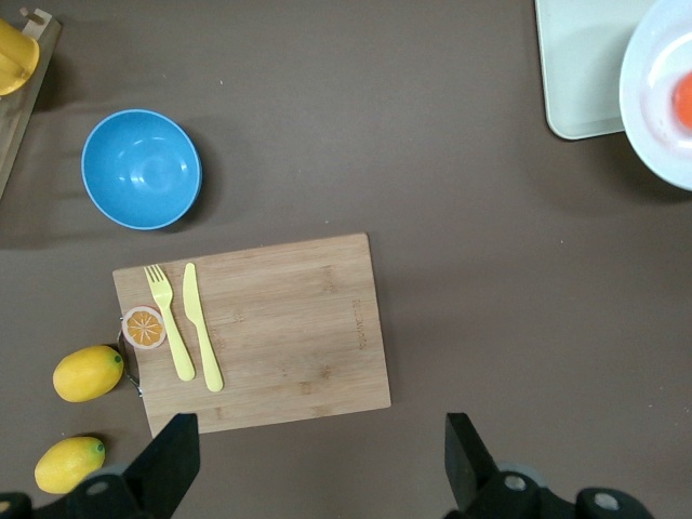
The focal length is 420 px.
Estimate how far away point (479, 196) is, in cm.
53.5
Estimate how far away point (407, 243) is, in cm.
54.3
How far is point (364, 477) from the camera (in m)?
0.591
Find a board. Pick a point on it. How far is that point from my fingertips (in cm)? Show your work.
Where the fingertips would meet: pixel (323, 422), depth ≈ 16.4 cm
Board: pixel (281, 335), depth ≈ 54.7 cm
Ahead = object depth − fingertip depth = 54.7 − 16.4 = 38.3 cm
Right of the fingertips ≈ -7.8 cm
Down from the fingertips ≈ 3.1 cm
Total distance = √(ahead² + right² + down²) = √(38.3² + (-7.8)² + 3.1²) = 39.2 cm
